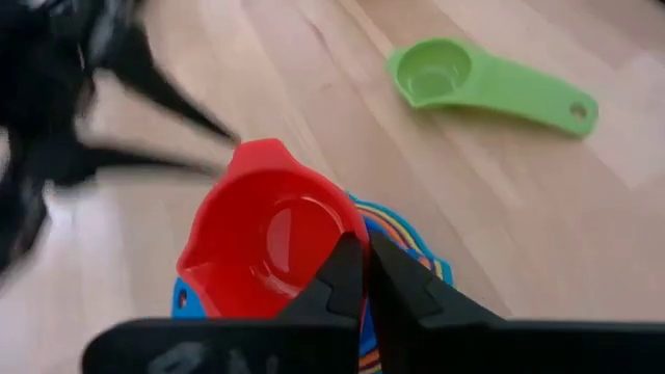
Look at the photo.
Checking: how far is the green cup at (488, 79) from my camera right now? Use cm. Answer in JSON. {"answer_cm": 20.9}
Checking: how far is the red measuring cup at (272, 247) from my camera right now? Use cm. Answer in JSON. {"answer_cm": 12.8}
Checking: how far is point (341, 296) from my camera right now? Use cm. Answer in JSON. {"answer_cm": 6.2}
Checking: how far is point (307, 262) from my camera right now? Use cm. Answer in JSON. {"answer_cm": 12.4}
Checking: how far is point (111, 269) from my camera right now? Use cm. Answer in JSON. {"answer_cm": 27.8}
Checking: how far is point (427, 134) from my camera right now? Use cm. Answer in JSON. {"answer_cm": 23.4}
